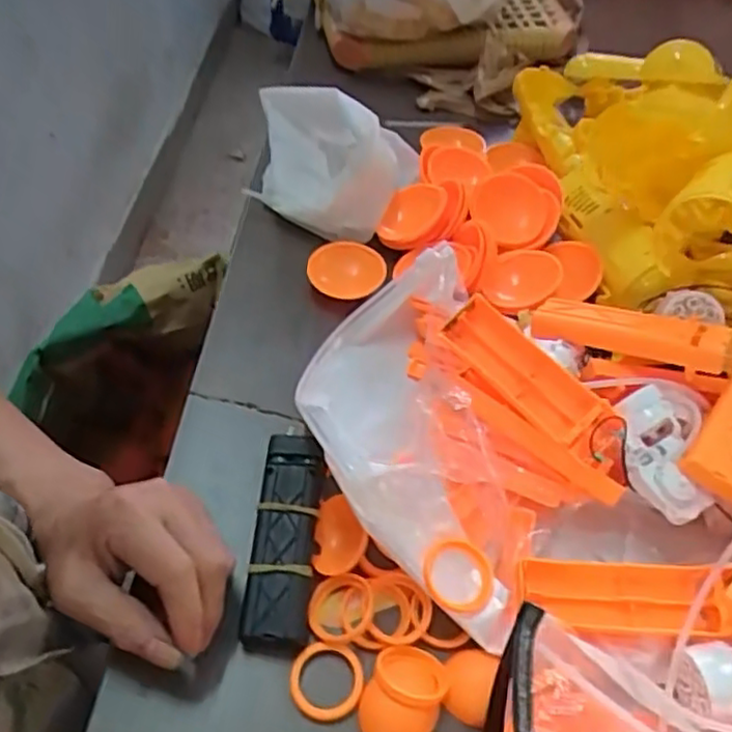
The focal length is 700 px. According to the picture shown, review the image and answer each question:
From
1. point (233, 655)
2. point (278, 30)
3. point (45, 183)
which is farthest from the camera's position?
point (278, 30)

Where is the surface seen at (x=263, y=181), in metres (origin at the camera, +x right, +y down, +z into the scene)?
(-0.079, -0.143, 0.543)

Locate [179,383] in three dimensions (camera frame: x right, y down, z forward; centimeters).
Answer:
(-22.3, 2.1, 84.0)

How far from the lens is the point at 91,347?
26.38 inches

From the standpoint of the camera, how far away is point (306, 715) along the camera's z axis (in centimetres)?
33.0

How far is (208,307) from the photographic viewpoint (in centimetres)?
68.9

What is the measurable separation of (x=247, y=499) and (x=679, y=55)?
0.491 metres

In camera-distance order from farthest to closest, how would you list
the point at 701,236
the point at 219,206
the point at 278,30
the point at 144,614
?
the point at 278,30, the point at 219,206, the point at 701,236, the point at 144,614

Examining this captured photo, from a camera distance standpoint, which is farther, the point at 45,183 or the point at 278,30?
the point at 278,30

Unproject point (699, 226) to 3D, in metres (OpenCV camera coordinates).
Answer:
(0.237, -0.099, 0.499)

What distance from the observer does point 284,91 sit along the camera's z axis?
1.848 ft

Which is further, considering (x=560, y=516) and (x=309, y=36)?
(x=309, y=36)

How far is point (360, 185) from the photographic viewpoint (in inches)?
19.29

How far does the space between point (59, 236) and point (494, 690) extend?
111.8cm

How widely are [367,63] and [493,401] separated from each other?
0.430m

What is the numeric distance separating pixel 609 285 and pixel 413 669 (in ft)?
0.951

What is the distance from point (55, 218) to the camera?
120.1 centimetres

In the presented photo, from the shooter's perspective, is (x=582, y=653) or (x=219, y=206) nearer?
(x=582, y=653)

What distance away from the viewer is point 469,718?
13.06 inches

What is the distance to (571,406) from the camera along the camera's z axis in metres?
0.374

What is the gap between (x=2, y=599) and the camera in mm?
277

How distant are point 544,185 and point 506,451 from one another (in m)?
0.236

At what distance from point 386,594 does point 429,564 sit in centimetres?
3.9
